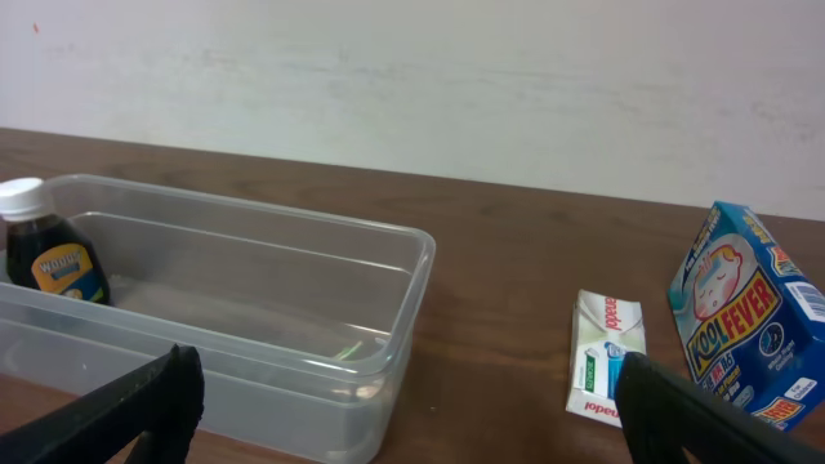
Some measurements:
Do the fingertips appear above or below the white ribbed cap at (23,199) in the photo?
Below

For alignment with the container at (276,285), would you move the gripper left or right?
Left

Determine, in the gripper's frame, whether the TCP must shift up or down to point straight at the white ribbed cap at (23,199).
Down

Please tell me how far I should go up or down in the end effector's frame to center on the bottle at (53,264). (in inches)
Down by 3.0 in

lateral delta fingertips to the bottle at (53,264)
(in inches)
Left by 10.1 in

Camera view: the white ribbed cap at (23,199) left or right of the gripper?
Left

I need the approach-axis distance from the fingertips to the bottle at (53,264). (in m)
0.188 m

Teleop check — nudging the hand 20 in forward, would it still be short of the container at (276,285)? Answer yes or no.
No

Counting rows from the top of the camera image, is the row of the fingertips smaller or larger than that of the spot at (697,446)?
Smaller

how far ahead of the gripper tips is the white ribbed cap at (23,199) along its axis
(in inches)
7.4 in

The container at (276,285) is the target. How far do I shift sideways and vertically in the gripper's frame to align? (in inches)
Left by 4.4 in / down by 4.6 in

